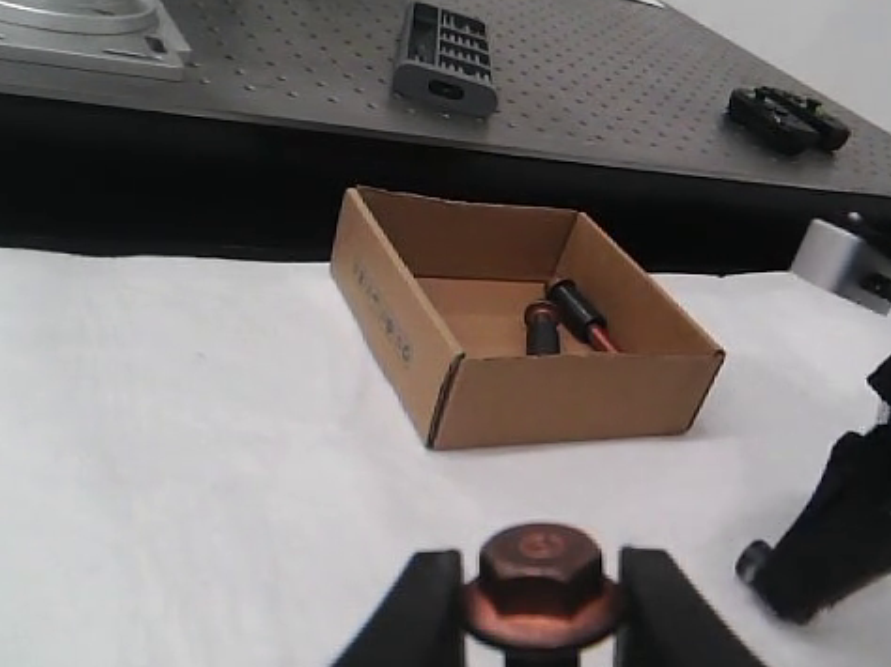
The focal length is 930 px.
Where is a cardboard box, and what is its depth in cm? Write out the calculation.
Location: (386, 312)
Endpoints: (353, 313), (725, 355)
Apparent size = sqrt((725 - 353)**2 + (355 - 313)**2) = 374 px
Actual size ~ 18.4 cm
Depth = focal length * actual size / apparent size = 930 * 18.4 / 374 = 45.8 cm
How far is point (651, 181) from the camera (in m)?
0.653
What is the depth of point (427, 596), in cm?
10.0
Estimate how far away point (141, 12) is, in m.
0.534
